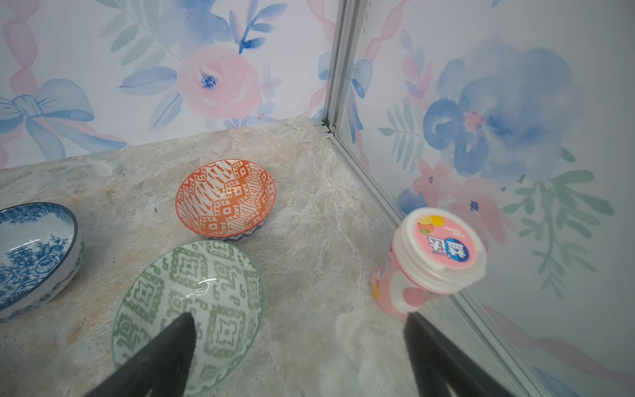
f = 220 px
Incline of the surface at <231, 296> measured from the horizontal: 26 degrees
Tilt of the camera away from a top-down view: 42 degrees
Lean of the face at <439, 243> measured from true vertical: 88 degrees
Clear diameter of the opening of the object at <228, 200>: 10.8 centimeters
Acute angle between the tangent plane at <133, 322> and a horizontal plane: 70 degrees
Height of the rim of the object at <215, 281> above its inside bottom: 4.4 centimeters
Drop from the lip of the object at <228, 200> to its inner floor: 4.5 centimeters
